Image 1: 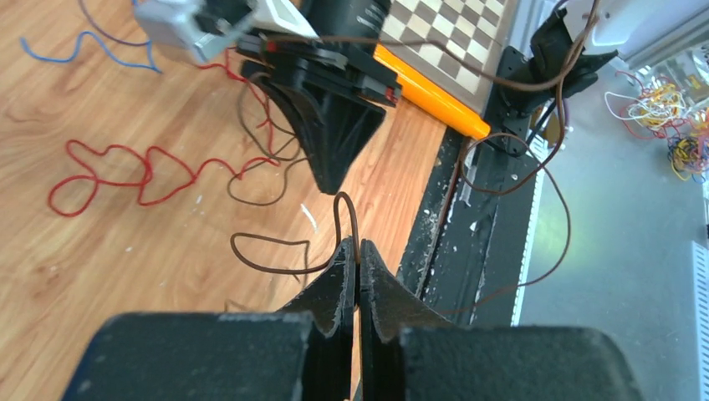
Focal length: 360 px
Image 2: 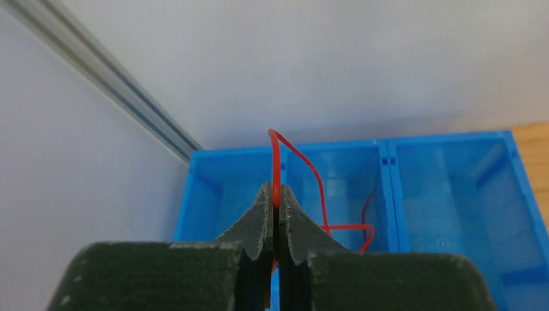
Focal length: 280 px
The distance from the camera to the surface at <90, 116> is 0.331 m.
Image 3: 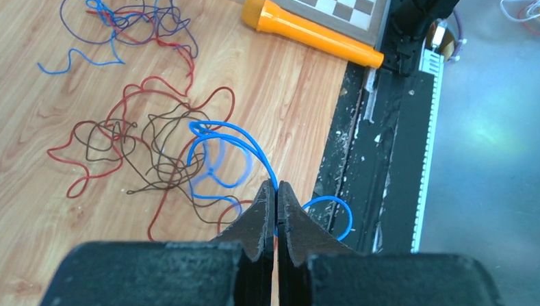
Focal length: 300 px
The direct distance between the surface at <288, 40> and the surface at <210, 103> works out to 0.170 m.
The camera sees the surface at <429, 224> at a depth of 0.421 m.
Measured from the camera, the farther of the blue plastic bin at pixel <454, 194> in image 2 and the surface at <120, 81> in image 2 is the blue plastic bin at pixel <454, 194> in image 2.
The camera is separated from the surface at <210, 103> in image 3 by 0.428 m.
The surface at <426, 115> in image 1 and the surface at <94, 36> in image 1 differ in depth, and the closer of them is the surface at <94, 36> in image 1.
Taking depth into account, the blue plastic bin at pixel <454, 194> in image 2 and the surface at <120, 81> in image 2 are 0.512 m apart.
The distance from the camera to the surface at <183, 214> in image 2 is 0.414 m.
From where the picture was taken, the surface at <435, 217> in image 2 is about 0.429 m away.
